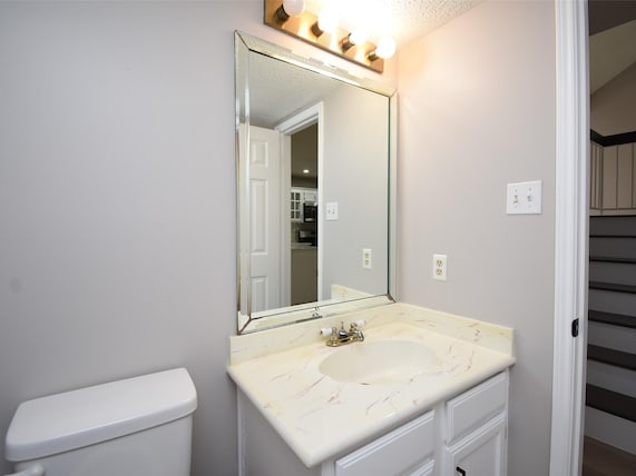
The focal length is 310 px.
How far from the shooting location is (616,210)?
366cm

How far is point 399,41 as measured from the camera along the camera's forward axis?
1479 mm

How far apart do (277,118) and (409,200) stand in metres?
0.73

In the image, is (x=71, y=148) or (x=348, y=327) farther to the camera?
(x=348, y=327)

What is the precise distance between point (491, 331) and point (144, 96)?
1479 mm

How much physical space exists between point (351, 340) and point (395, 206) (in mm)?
702

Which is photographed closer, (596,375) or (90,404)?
(90,404)

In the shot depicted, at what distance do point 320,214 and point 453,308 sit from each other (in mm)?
729

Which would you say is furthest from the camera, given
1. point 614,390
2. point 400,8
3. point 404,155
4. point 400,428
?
point 614,390

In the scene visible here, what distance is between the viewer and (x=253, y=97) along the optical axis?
116 centimetres

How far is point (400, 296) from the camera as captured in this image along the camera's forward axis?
158cm

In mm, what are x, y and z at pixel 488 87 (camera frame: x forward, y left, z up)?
(1198, -678, 599)

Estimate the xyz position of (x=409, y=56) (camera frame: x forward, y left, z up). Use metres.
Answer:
(1.50, -0.45, 0.90)

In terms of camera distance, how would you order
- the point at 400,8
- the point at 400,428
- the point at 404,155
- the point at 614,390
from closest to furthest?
1. the point at 400,428
2. the point at 400,8
3. the point at 404,155
4. the point at 614,390

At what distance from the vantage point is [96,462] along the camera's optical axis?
2.46 ft

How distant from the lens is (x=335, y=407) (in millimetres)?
821

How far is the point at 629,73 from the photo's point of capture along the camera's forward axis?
3.77m

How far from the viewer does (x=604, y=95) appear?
3953mm

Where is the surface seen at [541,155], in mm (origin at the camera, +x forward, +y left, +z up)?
(1060, -793, 294)

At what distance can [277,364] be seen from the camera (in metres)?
1.10

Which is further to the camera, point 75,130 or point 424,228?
point 424,228

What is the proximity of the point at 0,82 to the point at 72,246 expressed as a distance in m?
0.43

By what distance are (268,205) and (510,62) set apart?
107 centimetres
